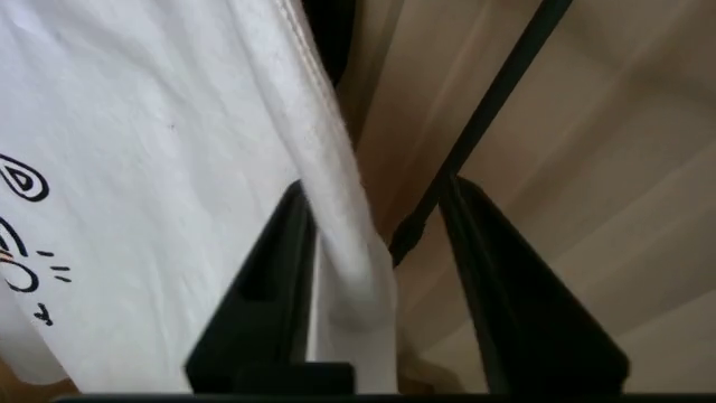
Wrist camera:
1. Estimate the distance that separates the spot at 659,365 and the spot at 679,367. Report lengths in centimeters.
Roughly 2.8 centimeters.
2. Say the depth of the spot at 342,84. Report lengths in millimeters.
I'd estimate 748 millimeters.
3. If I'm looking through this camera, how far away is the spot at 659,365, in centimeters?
The depth is 65.7 centimeters.
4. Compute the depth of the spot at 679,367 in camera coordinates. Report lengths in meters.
Looks like 0.636 meters.
